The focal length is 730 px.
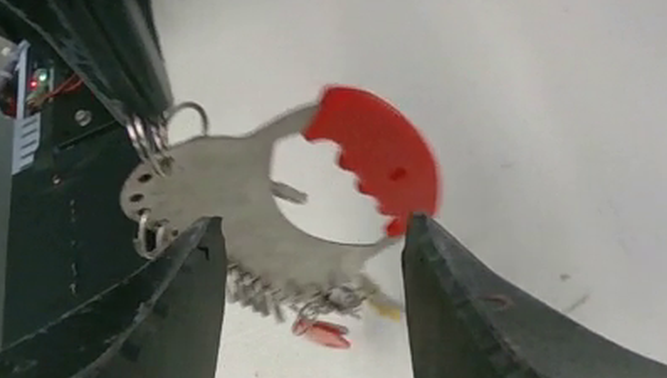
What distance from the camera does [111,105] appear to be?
6.99 inches

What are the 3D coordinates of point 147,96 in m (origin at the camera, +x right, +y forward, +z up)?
(-0.047, 0.179, 0.023)

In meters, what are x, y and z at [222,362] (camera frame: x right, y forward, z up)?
(-0.070, 0.463, -0.108)

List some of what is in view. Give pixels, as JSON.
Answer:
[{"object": "keyring", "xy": [222, 183]}]

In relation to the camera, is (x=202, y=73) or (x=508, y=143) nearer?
(x=508, y=143)

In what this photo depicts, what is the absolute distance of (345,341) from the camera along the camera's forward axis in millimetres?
433

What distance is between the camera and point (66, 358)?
77 mm

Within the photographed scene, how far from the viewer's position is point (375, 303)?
44.1 cm

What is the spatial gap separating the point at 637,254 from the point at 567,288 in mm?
42

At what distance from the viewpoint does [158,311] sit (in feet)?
0.31

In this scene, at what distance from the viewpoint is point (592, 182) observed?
426 millimetres

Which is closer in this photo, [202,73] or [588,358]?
[588,358]

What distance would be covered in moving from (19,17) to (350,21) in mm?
408

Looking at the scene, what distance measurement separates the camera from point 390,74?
51.2cm

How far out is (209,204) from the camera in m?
0.19

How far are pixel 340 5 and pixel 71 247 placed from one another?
0.28 meters

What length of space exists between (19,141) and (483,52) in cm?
40.3

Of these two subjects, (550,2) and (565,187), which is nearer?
(565,187)
